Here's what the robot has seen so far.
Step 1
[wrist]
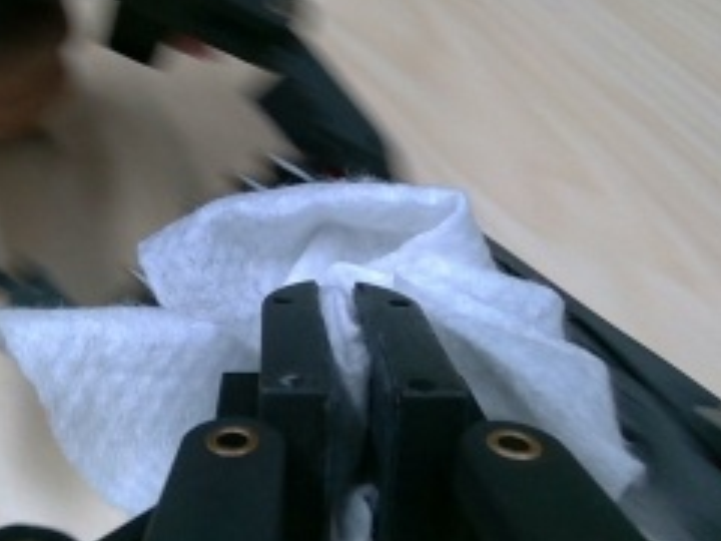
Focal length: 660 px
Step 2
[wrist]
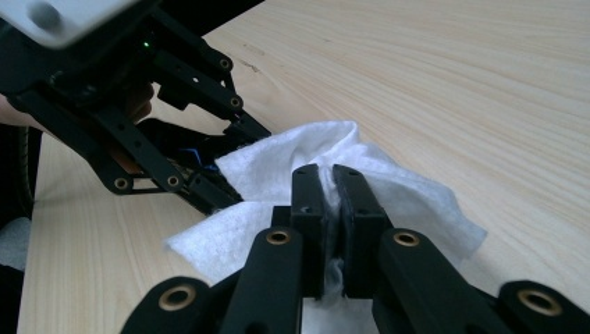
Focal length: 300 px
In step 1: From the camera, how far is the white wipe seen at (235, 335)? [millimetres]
Roughly 91 mm.

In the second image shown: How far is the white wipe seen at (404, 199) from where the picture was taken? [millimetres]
Roughly 99 mm.

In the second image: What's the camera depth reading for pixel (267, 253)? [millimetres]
Roughly 62 mm.

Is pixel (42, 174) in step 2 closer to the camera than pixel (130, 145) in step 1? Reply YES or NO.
NO.

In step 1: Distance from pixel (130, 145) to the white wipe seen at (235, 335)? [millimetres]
Roughly 137 mm.

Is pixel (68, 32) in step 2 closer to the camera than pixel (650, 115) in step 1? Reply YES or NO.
YES.

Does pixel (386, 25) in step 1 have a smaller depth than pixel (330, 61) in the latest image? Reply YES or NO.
YES.

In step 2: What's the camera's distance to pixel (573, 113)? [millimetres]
Roughly 178 mm.

